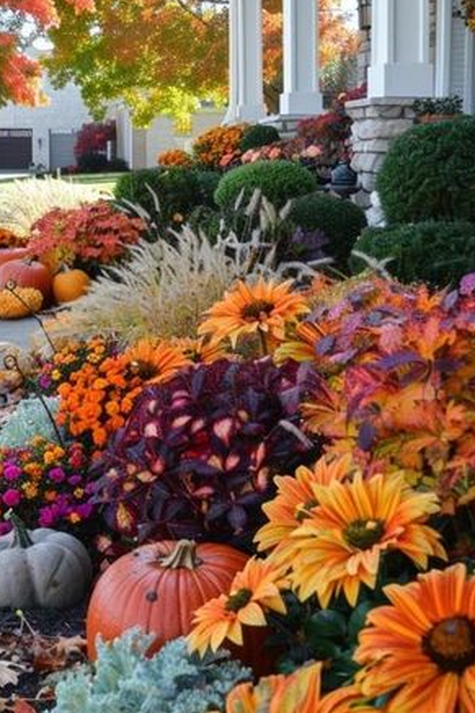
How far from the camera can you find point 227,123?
1521 centimetres

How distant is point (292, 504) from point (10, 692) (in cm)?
87

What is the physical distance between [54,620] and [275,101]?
1728 centimetres

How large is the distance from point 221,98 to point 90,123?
23.1 meters

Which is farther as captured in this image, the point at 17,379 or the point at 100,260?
the point at 100,260

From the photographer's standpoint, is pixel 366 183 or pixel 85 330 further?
pixel 366 183

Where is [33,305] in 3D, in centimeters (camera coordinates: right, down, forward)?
(-134, -33, 699)

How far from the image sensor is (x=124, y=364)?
150 inches

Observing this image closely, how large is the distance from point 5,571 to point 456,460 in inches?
53.6

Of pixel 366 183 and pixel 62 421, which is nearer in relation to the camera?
pixel 62 421

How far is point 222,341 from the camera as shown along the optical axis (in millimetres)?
3867

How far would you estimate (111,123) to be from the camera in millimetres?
40891

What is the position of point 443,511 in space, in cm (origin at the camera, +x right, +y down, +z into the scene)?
(40, 30, 209)

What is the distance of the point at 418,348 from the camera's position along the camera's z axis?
225cm

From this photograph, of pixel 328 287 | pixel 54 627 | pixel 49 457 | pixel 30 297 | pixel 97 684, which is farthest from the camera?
pixel 30 297

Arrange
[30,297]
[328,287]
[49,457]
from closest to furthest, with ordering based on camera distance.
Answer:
[49,457] → [328,287] → [30,297]

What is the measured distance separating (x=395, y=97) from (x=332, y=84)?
14.1 m

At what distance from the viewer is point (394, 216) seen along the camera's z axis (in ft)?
18.4

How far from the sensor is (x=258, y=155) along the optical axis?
10482mm

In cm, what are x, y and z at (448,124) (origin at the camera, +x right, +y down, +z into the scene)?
(110, -121, 555)

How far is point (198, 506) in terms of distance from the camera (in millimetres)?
2845

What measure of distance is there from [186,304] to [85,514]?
1.41 metres

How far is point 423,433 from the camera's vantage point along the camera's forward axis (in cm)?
218
